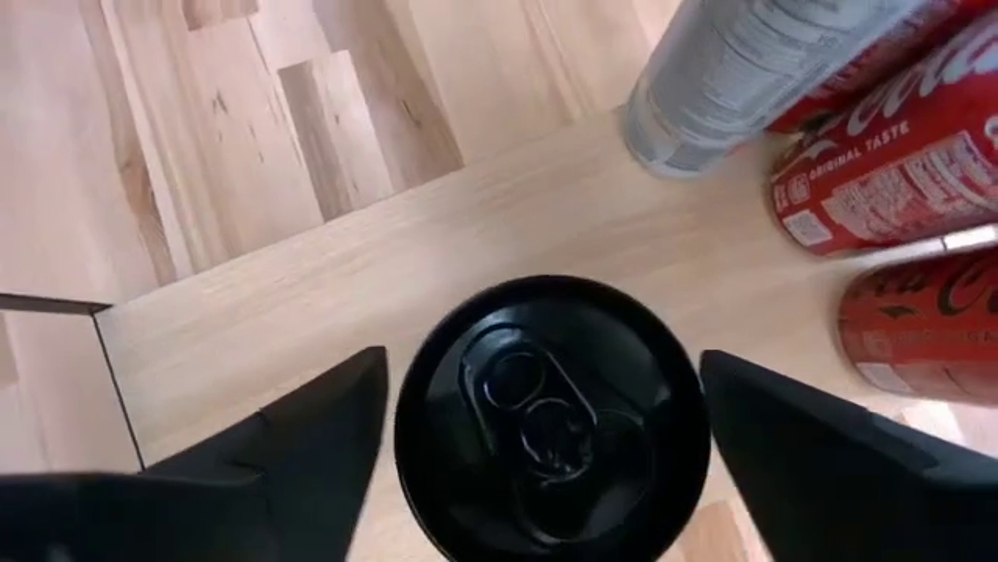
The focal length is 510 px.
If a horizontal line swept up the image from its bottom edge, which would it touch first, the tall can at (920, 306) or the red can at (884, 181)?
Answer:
the tall can
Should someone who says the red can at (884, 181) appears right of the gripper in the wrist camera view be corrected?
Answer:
no
